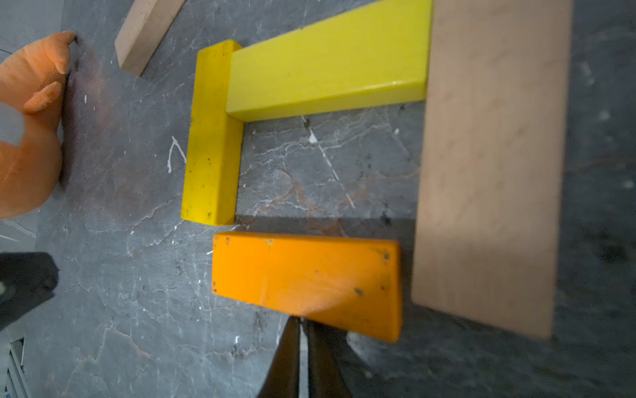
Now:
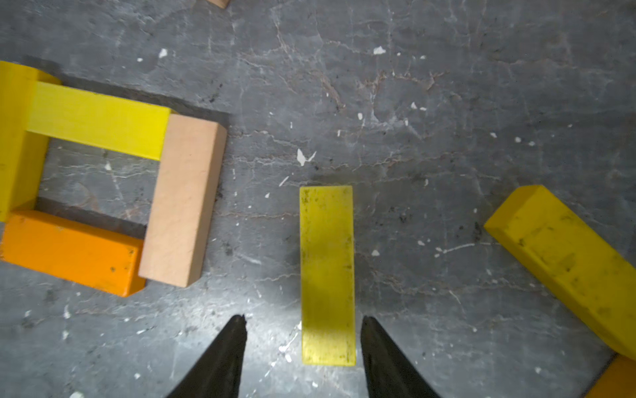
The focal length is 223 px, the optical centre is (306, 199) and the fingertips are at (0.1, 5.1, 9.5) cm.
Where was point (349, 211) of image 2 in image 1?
out of view
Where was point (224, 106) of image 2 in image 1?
out of view
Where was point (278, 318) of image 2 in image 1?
out of view
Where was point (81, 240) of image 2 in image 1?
[299, 252]
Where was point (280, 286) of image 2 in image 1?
out of view
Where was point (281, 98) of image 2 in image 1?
out of view
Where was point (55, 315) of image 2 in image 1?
[266, 347]
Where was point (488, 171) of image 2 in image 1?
out of view
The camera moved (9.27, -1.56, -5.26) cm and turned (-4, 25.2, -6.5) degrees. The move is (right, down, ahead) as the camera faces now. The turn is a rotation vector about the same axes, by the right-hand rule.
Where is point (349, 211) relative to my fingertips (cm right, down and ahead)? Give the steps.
In image 1: out of view, so can't triangulate
Depth ≈ 12.0 cm
Right of the camera = (x - centre x) × depth / focal length = (349 - 306) × 12.0 / 223 = 2.3 cm
Down from the camera = (y - centre y) × depth / focal length = (211 - 199) × 12.0 / 223 = 0.6 cm
From the fingertips = (right, down, depth) - fingertips = (2.3, 0.6, 12.0) - (0.1, 5.1, 9.5) = (2.2, -4.5, 2.5) cm
Between the fingers? no
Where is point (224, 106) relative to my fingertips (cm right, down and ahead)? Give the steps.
In image 1: out of view, so can't triangulate
Depth ≈ 14.1 cm
Right of the camera ≈ -5.2 cm
Down from the camera ≈ -5.4 cm
From the fingertips = (right, down, depth) - fingertips = (-5.2, -5.4, 14.1) - (0.1, 5.1, 9.5) = (-5.3, -10.5, 4.6) cm
Between the fingers? no
